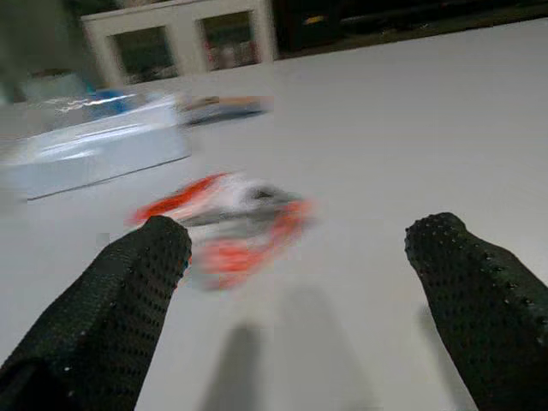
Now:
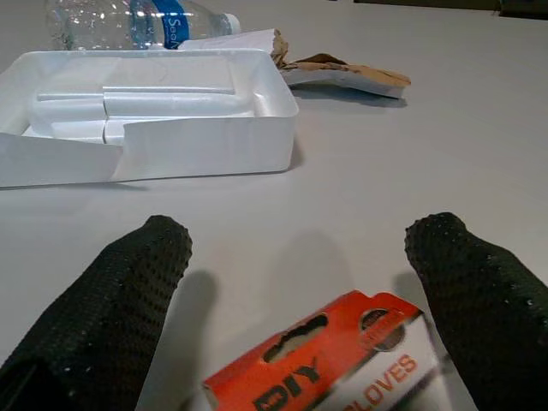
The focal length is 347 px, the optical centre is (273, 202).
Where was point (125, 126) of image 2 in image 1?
[90, 149]
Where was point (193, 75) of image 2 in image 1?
[125, 123]
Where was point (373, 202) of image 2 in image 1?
[230, 157]
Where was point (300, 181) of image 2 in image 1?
[192, 159]
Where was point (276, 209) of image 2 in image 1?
[178, 172]
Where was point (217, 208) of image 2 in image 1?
[147, 179]
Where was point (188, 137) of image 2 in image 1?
[125, 149]
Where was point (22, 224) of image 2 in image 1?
[46, 208]
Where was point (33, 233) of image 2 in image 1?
[53, 209]
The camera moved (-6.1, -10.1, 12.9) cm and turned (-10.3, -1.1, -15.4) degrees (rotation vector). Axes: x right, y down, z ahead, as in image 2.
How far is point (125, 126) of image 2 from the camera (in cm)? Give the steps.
Same point in image 1: (90, 149)
Lens distortion: small
With the camera's turn undone = (90, 149) rotated by (10.3, 1.1, 15.4) degrees = (118, 35)
Disparity in y = 35 - 126 = -91 px
Pixels from centre = 35 - 202 = -167 px
Depth = (focal length · move down - pixels from centre · move ahead) / disparity = (347 · (-10.1) - (-167) · 12.9) / (-91) = (-3504.7 - (-2154.3)) / (-91) = -1350.4 / (-91) = 14.8 cm
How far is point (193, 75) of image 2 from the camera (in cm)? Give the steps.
Same point in image 1: (125, 123)
Lens distortion: small
With the camera's turn undone = (125, 123) rotated by (10.3, 1.1, 15.4) degrees = (159, 16)
Disparity in y = 16 - 75 = -59 px
Pixels from centre = 16 - 202 = -186 px
Depth = (focal length · move down - pixels from centre · move ahead) / disparity = (347 · (-10.1) - (-186) · 12.9) / (-59) = (-3504.7 - (-2399.4)) / (-59) = -1105.3 / (-59) = 18.7 cm
